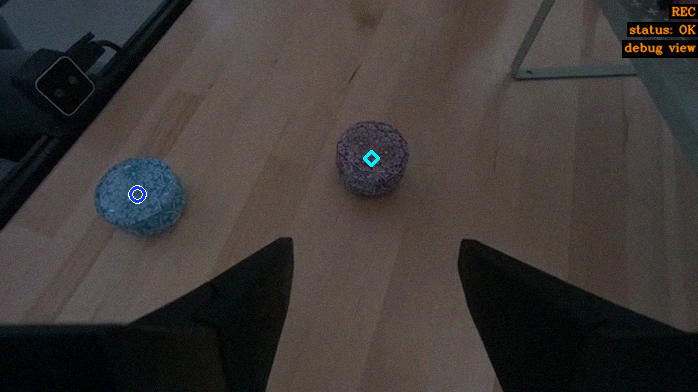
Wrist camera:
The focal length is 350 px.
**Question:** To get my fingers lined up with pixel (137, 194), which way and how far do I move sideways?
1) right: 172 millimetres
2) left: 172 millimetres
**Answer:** 2) left: 172 millimetres

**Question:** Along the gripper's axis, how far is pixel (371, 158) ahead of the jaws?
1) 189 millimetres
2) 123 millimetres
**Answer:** 1) 189 millimetres

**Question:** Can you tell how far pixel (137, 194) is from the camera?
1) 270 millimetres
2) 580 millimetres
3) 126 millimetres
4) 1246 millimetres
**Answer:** 1) 270 millimetres

